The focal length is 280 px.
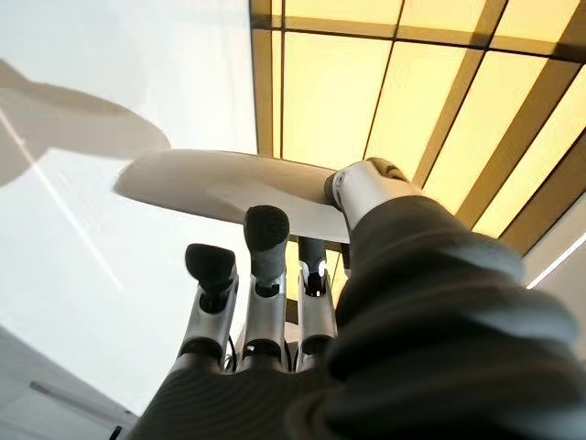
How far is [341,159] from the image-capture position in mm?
722

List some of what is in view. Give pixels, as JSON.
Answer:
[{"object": "plate", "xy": [228, 187]}]
